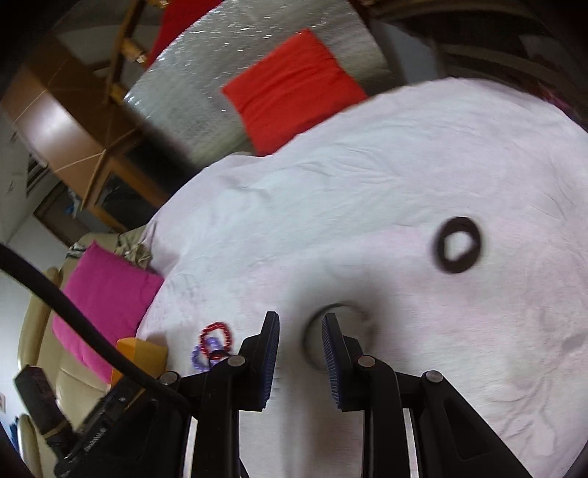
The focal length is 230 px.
camera depth of the surface at (429, 427): 0.045 meters
the surface at (295, 177) depth (from camera): 0.381 meters
distance camera to the surface at (255, 111): 0.643 meters
the surface at (260, 198) / the surface at (255, 111) distance: 0.454 meters
far object the surface at (278, 79) vs the surface at (362, 131): the surface at (278, 79)
depth of the surface at (260, 198): 0.415 meters
the surface at (131, 106) camera distance: 0.625 meters
